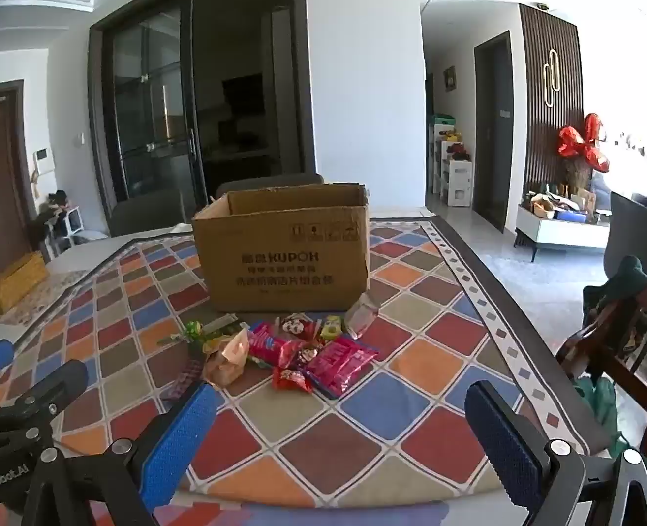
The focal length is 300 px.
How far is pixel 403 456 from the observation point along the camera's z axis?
0.676 feet

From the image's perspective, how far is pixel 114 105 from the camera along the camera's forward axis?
1.527 m

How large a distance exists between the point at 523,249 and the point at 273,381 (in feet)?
8.884

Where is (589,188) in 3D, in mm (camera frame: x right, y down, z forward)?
(2378, -763, 1902)

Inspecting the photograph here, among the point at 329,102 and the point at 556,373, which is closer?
the point at 556,373

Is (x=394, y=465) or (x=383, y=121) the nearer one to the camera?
(x=394, y=465)

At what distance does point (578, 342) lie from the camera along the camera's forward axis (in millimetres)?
338

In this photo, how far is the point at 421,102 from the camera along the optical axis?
1.384m

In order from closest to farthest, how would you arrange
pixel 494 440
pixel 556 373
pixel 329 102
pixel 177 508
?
pixel 494 440 < pixel 177 508 < pixel 556 373 < pixel 329 102

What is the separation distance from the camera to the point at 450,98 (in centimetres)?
361.9

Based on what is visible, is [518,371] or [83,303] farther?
[83,303]

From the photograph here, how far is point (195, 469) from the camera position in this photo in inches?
7.97

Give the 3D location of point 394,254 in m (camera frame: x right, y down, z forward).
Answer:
(0.137, -0.018, 0.580)

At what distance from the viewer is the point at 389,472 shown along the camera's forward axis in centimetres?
19.5

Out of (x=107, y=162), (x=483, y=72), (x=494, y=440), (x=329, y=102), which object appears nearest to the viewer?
(x=494, y=440)

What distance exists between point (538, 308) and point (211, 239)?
187.6 centimetres

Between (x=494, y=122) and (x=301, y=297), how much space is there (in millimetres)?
3401

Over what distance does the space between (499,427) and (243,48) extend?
219.8 centimetres

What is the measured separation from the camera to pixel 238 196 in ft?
1.629

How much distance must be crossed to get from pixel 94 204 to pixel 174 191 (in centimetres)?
131.3

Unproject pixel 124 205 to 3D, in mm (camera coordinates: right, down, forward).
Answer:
(-817, -253, 1042)

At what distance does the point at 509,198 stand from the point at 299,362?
2.883m

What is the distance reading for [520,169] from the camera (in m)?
2.186
